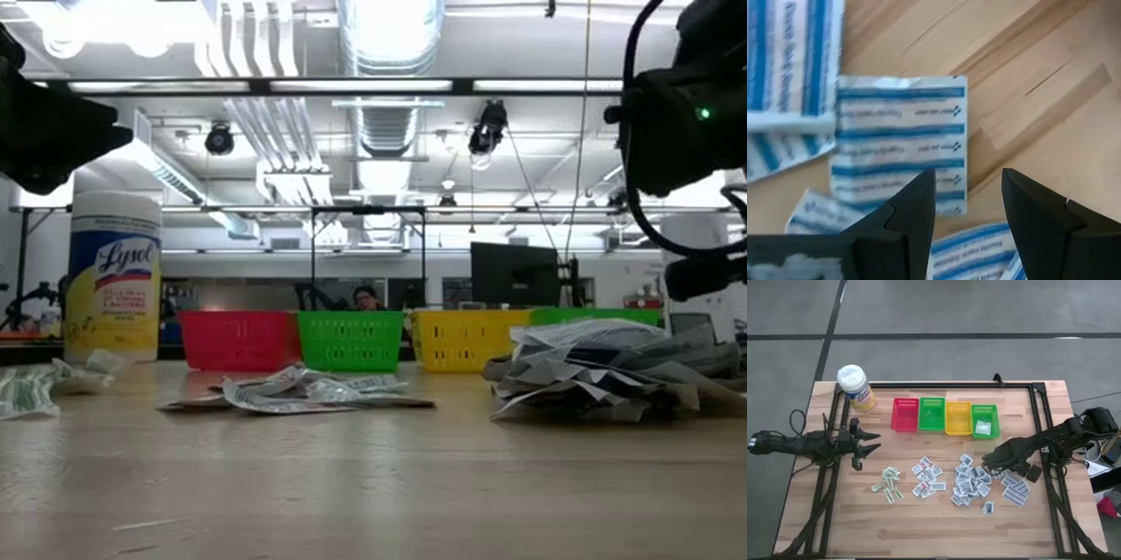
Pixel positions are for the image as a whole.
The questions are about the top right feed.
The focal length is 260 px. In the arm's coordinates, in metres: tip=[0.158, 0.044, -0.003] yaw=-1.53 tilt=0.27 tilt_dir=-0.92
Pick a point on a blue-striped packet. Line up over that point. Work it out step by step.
Blue-striped packet: pixel (901, 140)
Spot straight below the gripper: (967, 174)
Offset right in the image ~ -0.029 m
Offset up in the image ~ 0.017 m
Image right, in the arm's axes = (cos(yaw), sin(yaw)) = (cos(-1.53), sin(-1.53)) = (0.041, -0.999)
Image up, in the arm's axes = (-sin(yaw), cos(yaw)) = (0.999, 0.041)
Move = offset right * image right + offset up * image up = -0.029 * (0.041, -0.999) + 0.017 * (0.999, 0.041) = (0.016, 0.030) m
Goal = tip + move = (0.158, 0.044) + (0.016, 0.030) = (0.174, 0.074) m
Length of the move = sqrt(0.016**2 + 0.030**2) = 0.034 m
Lined up before the move (within 0.02 m)? 0.034 >= 0.02, so no
